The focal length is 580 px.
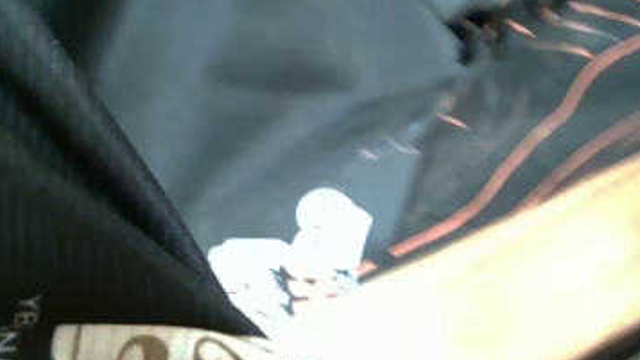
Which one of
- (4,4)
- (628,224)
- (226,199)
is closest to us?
(4,4)

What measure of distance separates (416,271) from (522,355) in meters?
0.155

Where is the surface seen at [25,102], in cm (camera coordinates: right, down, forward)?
(-6.0, -1.6, 11.5)

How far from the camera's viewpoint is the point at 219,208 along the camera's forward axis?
0.174m

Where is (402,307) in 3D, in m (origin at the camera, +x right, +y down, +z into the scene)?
(0.036, 0.057, 0.263)

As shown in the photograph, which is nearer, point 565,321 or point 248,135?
point 248,135

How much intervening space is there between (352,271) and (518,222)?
0.091 metres

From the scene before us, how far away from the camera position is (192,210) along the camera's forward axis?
0.549 ft

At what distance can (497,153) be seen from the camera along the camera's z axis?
0.764 feet

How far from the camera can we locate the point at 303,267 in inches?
8.31

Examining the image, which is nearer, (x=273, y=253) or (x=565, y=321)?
(x=273, y=253)

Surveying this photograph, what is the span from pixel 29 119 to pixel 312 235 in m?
0.109

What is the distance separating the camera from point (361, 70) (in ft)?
0.554

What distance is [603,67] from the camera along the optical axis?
0.235m

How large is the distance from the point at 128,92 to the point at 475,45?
11.4cm

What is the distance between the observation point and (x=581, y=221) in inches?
11.86

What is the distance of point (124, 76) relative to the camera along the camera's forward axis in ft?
0.449

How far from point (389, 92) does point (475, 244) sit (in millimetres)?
110

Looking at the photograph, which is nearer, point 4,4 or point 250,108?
point 4,4

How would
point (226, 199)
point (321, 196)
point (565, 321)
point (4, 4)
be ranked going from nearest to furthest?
point (4, 4) < point (226, 199) < point (321, 196) < point (565, 321)

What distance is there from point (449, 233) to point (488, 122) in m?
0.053

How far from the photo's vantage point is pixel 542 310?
13.37 inches

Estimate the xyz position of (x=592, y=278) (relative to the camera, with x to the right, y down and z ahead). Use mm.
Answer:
(158, 57, 349)
